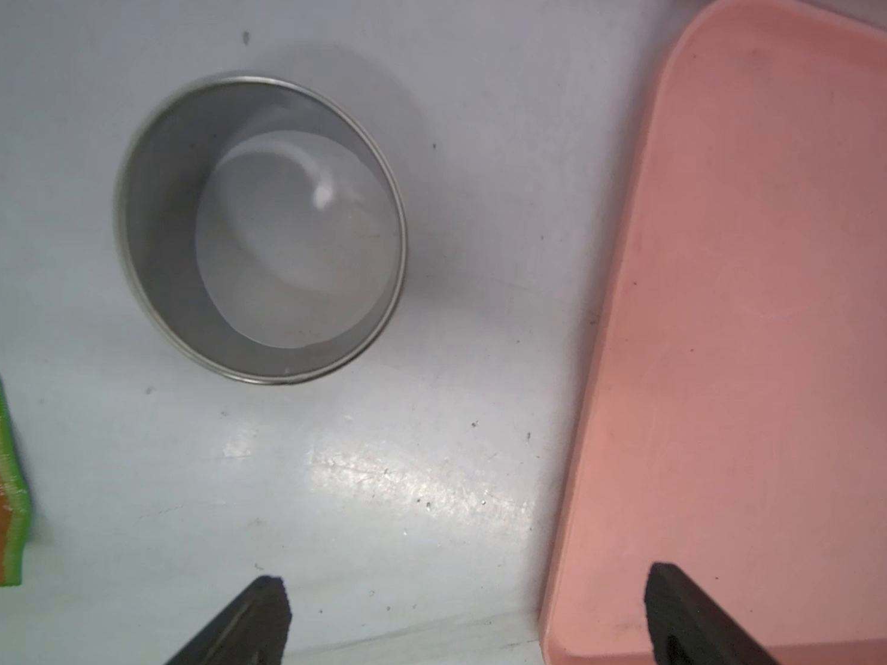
What 3D move, in the hand's own frame, puts the fingertips on the pink board located at (786, 311)?
A) 15.0 cm to the left, 2.7 cm down, 9.9 cm forward B) 15.0 cm to the right, 2.7 cm up, 9.9 cm forward C) 15.0 cm to the left, 2.7 cm up, 9.9 cm forward D) 15.0 cm to the right, 2.7 cm down, 9.9 cm forward
B
